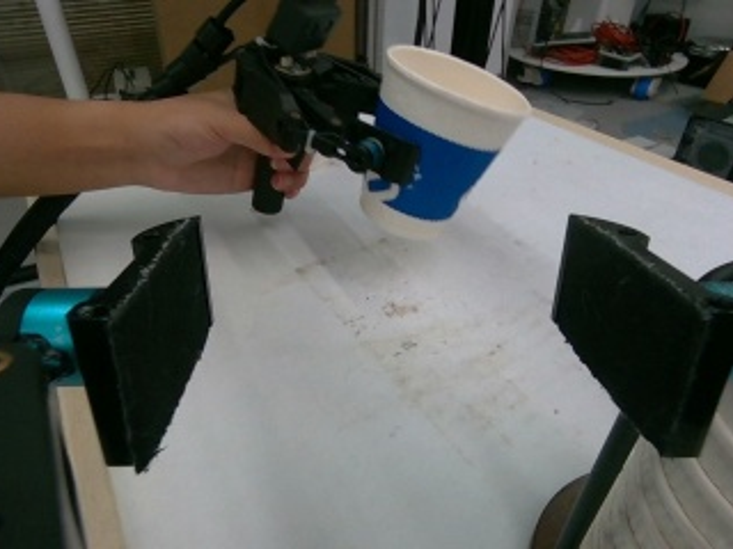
From the camera's viewpoint, the closer of point (427, 476) and point (156, 344) is point (156, 344).
From where the picture was taken, point (88, 110) is about 29.9 centimetres away.
In camera coordinates, point (324, 328) has a depth of 29.6 centimetres.
The depth of point (406, 101) is 25.6 centimetres.
Along the camera's viewing axis, point (177, 129) is 29.9 centimetres out.
Looking through the camera, point (429, 341) is about 28.9 centimetres away.
